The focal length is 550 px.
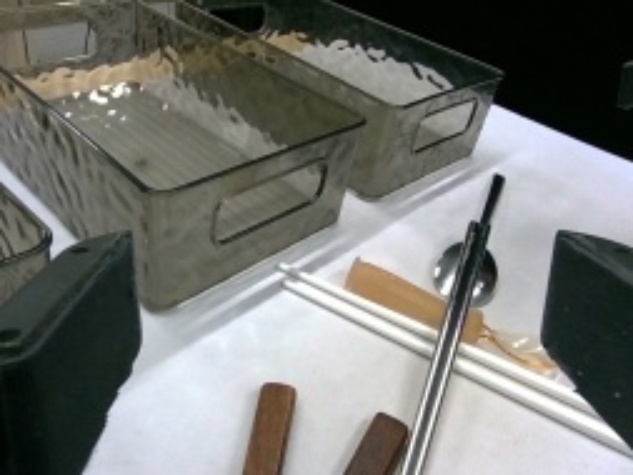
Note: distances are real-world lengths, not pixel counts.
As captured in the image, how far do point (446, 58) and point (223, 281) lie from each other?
0.30 meters

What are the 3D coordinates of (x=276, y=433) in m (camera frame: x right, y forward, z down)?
(-0.017, 0.227, 0.081)

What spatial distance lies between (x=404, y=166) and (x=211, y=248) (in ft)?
0.60

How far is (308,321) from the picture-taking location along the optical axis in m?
0.29

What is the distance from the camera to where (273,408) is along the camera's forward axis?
0.24m

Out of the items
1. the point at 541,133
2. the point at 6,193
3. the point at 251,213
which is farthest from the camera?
the point at 541,133

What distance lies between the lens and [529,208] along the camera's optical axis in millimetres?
432

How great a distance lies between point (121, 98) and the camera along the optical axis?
458 millimetres

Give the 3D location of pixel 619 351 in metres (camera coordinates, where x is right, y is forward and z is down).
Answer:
(0.045, 0.082, 0.017)

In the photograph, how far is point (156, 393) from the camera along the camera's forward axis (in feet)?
0.80

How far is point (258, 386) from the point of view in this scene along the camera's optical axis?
0.26 m

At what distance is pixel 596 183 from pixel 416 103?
22.2 centimetres

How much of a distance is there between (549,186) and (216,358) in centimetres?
33.7

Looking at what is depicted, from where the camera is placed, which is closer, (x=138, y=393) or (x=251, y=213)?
(x=138, y=393)

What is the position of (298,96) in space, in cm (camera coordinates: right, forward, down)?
(-1.2, 35.8, -9.4)

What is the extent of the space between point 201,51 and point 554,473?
357 millimetres

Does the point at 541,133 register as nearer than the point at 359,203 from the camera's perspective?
No

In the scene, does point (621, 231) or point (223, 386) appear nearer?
point (223, 386)

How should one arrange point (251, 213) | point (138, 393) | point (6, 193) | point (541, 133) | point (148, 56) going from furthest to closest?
point (541, 133)
point (148, 56)
point (251, 213)
point (138, 393)
point (6, 193)

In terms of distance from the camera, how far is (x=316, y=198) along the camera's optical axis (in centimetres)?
33.2

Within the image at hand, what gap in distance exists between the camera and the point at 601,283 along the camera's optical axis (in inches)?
3.30

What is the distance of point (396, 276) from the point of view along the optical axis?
31.4cm

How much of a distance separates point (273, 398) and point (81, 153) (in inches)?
6.04
